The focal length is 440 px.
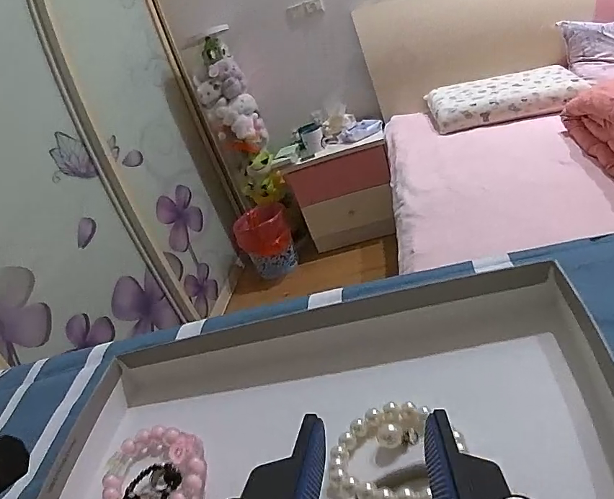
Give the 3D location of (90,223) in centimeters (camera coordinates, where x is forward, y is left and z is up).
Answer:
(136.9, 72.8, 10.6)

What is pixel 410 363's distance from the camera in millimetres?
249

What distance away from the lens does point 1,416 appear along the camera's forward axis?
1.326 ft

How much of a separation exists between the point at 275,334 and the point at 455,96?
1.671 metres

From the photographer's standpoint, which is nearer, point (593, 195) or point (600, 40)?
point (593, 195)

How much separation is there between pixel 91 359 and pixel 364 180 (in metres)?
1.608

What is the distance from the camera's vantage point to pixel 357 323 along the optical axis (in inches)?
10.73

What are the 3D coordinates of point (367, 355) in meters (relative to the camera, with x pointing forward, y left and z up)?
(0.265, -0.036, -0.064)

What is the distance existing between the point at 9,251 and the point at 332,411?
3.775 feet

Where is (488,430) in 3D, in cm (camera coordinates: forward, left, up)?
(18.8, -8.6, -8.6)

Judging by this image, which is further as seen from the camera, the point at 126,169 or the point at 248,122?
the point at 248,122

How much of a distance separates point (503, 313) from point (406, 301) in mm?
59

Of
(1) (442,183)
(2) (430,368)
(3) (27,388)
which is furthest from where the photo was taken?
(1) (442,183)

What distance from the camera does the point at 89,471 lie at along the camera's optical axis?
258 millimetres

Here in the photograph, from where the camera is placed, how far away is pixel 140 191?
1.648m

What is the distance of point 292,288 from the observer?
1950 millimetres

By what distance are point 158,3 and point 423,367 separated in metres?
2.355

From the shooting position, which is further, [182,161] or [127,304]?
[182,161]

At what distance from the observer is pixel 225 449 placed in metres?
0.243

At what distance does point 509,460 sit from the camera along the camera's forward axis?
0.168 meters

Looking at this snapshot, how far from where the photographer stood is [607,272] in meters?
0.249

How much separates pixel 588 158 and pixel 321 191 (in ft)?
3.780

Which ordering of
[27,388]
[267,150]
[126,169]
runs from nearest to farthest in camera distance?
[27,388] < [126,169] < [267,150]
